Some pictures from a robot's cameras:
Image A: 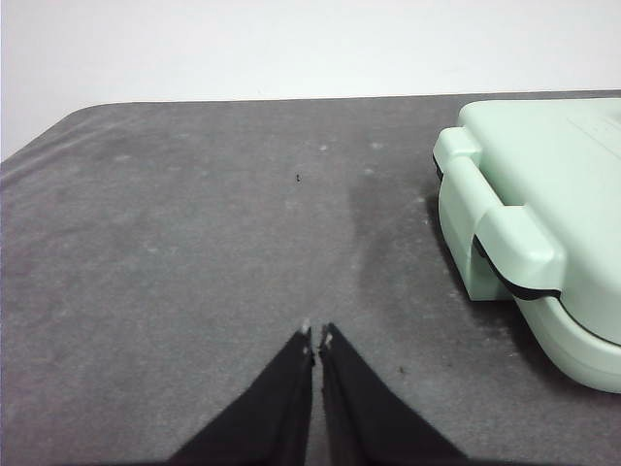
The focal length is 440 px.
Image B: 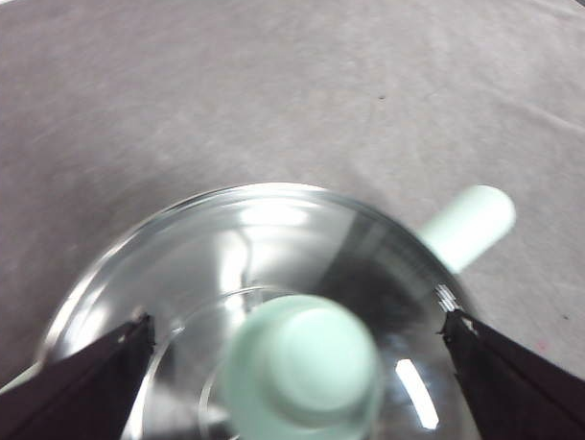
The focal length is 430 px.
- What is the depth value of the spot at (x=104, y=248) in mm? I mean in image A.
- around 372 millimeters
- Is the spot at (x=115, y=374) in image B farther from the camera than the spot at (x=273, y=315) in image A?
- no
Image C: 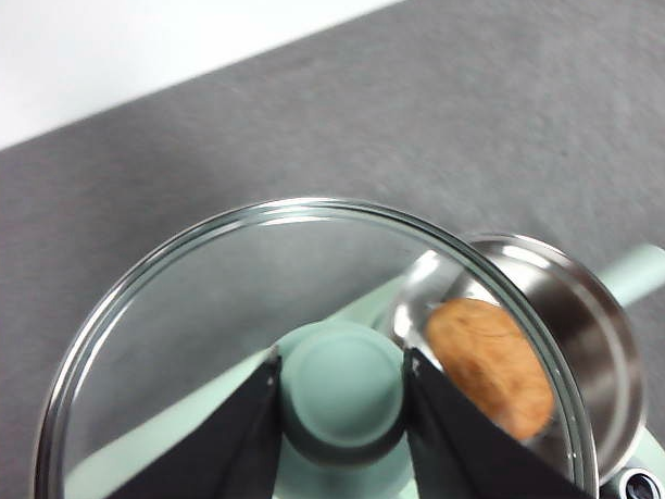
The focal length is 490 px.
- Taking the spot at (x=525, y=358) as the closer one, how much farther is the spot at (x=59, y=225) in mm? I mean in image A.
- around 145 millimeters
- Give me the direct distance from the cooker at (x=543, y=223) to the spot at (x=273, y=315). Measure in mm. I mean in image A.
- around 173 millimeters
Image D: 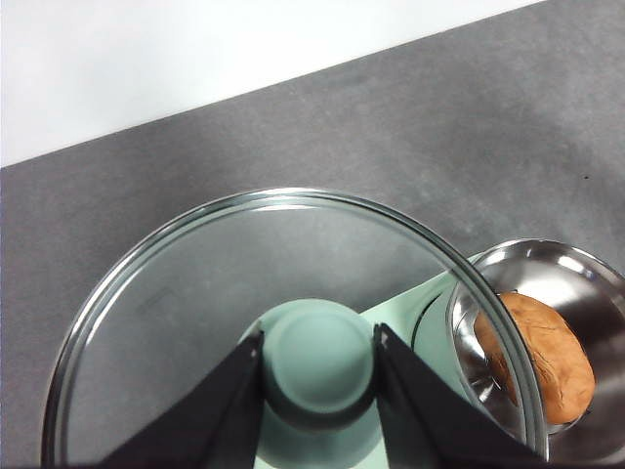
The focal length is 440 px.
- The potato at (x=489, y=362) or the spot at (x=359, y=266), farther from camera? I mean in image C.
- the spot at (x=359, y=266)
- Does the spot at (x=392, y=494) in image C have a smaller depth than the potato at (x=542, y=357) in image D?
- yes
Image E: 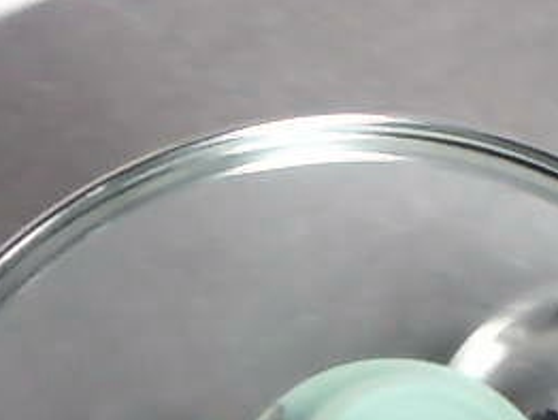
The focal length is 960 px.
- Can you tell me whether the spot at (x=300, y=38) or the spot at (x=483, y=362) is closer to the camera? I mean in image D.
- the spot at (x=483, y=362)
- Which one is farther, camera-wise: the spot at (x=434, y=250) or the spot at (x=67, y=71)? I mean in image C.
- the spot at (x=67, y=71)
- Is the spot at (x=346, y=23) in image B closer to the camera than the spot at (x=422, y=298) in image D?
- no
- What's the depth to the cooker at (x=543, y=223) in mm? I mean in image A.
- around 230 millimeters
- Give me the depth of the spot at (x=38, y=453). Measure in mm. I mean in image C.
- around 136 millimeters
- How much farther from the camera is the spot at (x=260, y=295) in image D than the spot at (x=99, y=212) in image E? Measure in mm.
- 266 millimeters
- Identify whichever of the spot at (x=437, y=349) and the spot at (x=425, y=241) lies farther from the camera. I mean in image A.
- the spot at (x=425, y=241)
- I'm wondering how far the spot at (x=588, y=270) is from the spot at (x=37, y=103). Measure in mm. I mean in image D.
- around 501 millimeters
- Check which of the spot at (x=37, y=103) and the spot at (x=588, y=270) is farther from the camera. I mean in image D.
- the spot at (x=37, y=103)
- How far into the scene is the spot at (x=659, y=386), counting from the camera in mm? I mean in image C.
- around 435 millimeters
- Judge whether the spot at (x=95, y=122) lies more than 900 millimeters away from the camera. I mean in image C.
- no
